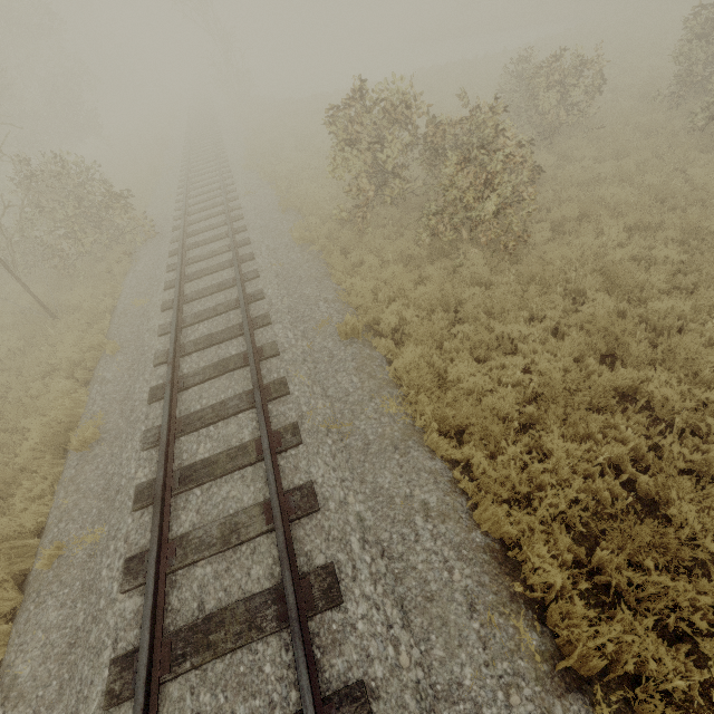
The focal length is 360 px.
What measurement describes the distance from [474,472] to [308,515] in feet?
7.52

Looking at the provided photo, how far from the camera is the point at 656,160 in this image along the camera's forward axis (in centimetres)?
962

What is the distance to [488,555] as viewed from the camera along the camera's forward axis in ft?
13.4

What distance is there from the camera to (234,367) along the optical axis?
660 centimetres

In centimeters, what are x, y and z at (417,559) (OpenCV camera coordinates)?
(68, 227, 400)

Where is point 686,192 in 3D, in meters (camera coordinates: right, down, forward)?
(7.52, -3.76, 8.15)

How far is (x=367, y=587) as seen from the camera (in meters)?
3.81

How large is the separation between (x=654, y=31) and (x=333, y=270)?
86.3 ft

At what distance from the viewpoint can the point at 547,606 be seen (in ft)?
12.6

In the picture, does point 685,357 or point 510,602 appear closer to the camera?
point 510,602

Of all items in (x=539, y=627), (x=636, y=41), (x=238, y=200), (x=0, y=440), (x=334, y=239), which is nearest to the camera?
(x=539, y=627)

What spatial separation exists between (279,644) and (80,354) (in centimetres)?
837

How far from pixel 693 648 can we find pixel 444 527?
98.7 inches

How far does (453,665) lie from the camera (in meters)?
3.33

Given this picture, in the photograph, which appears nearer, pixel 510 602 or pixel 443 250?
pixel 510 602

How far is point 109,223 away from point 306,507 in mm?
13168

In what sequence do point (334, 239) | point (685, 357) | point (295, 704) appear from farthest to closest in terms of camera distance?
1. point (334, 239)
2. point (685, 357)
3. point (295, 704)

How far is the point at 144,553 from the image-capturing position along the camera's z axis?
447cm

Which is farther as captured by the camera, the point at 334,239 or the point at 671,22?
the point at 671,22

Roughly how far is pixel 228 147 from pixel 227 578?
21790mm

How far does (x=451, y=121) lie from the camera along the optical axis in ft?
28.7

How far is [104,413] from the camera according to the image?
6.76 metres
